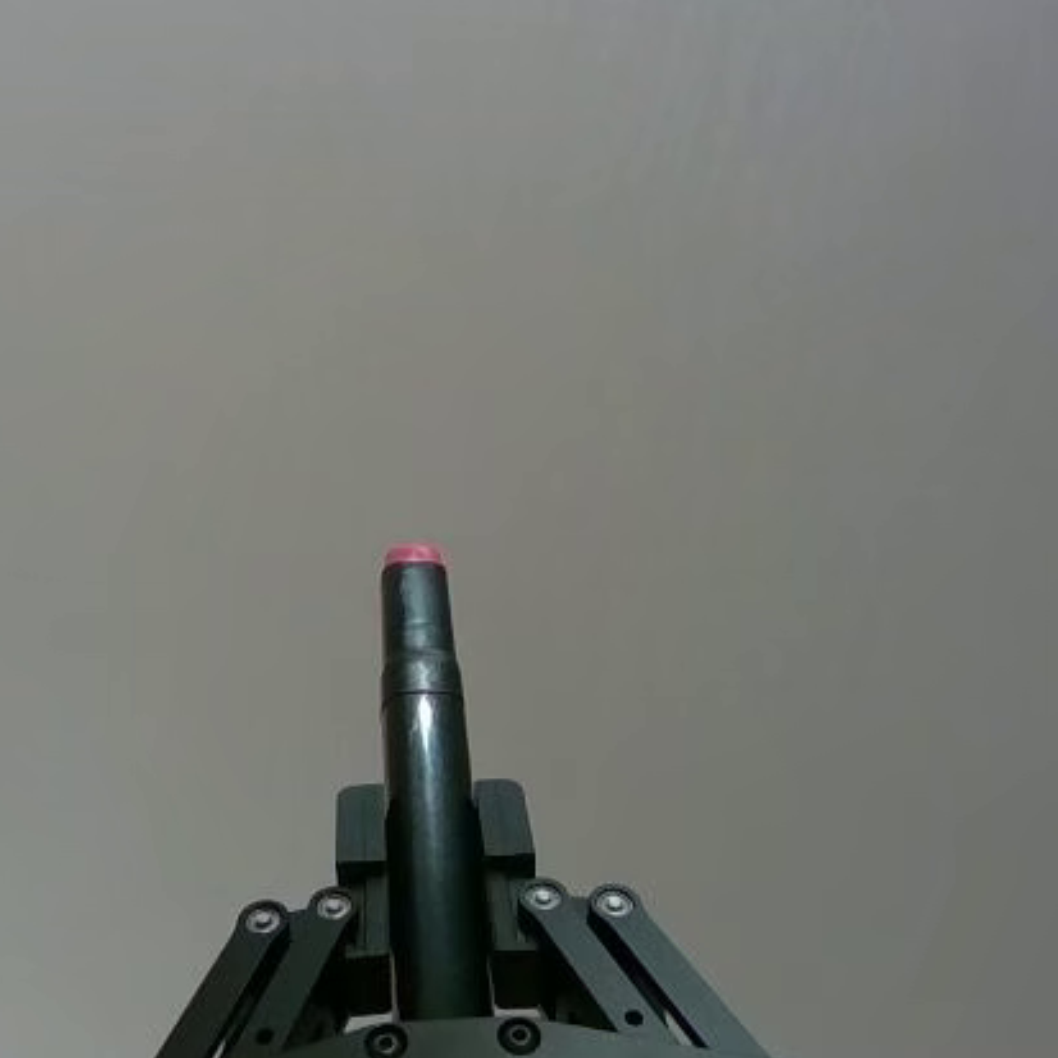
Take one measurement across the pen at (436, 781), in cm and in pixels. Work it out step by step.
Physical size ≈ 1.3 cm
Edge pixels: (384, 784), (471, 780)
Apparent size = sqrt((471 - 384)^2 + (784 - 780)^2) = 87 px
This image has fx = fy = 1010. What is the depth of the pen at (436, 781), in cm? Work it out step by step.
Depth = focal length * physical size / apparent size = 1010 * 1.3 / 87 = 15.1 cm
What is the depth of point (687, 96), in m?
0.261
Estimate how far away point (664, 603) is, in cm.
26.5
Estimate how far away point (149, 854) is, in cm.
31.9
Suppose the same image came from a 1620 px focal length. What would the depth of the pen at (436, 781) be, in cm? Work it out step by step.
Depth = focal length * physical size / apparent size = 1620 * 1.3 / 87 = 24.2 cm
